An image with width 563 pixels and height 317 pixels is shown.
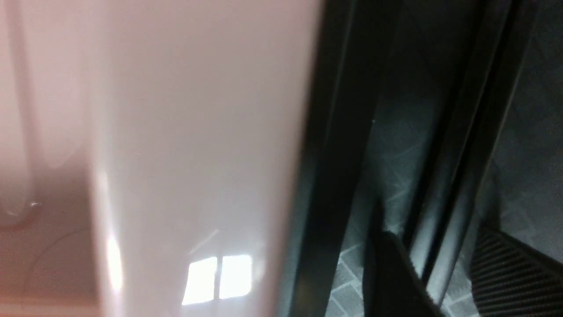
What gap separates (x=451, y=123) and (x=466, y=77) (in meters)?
0.01

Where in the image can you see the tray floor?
(396, 145)

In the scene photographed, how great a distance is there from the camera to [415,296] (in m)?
0.08

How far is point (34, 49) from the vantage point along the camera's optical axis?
0.09m

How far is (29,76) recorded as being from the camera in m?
0.10

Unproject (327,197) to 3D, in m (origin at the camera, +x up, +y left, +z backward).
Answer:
(-0.009, -0.011, -0.102)

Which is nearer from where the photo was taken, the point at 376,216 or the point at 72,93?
the point at 72,93

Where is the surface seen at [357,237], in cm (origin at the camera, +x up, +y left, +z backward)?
(-2.2, -2.2, -12.0)

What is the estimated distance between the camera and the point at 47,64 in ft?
0.31

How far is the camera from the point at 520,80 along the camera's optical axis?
105 mm

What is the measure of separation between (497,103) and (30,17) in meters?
0.12

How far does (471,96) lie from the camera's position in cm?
10.7

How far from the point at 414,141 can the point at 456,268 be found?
1.80 inches

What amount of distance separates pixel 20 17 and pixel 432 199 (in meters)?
0.12

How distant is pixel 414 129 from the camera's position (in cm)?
10.9

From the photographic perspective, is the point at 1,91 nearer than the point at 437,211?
Yes

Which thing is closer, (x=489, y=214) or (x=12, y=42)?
(x=12, y=42)

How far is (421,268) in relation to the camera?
124 mm
